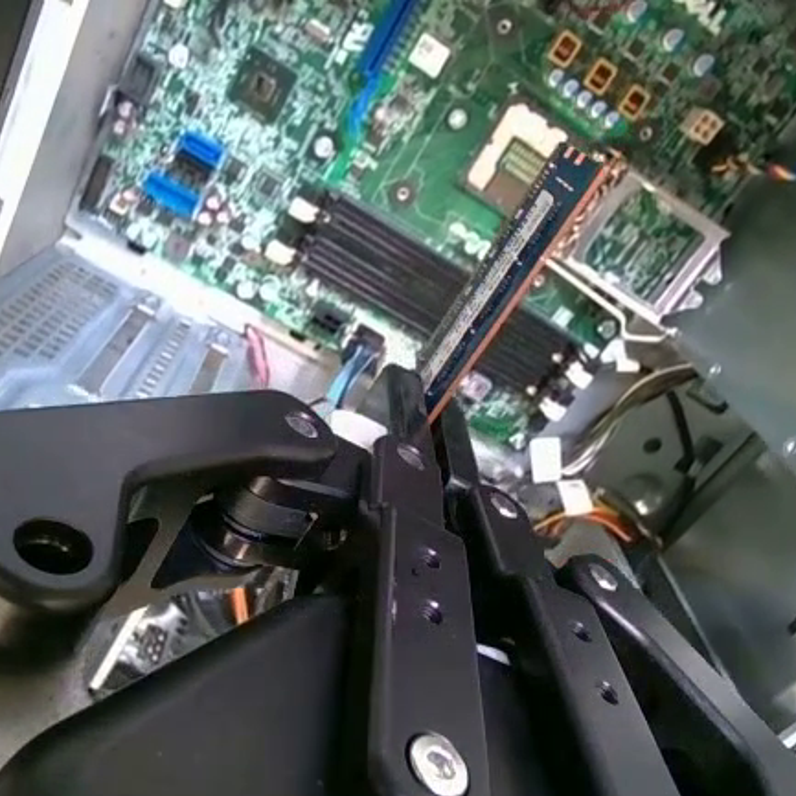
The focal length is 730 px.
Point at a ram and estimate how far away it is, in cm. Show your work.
Position in the image: (513, 278)
Edge pixels: (427, 401), (588, 157)
Apparent span = sqrt((588 - 427)^2 + (401 - 157)^2) = 292 px
Actual span: about 5.5 cm
Distance = focal length * actual span / apparent span = 730 * 5.5 / 292 = 13.8 cm
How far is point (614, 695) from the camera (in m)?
0.083
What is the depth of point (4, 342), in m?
0.248
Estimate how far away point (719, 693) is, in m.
0.097
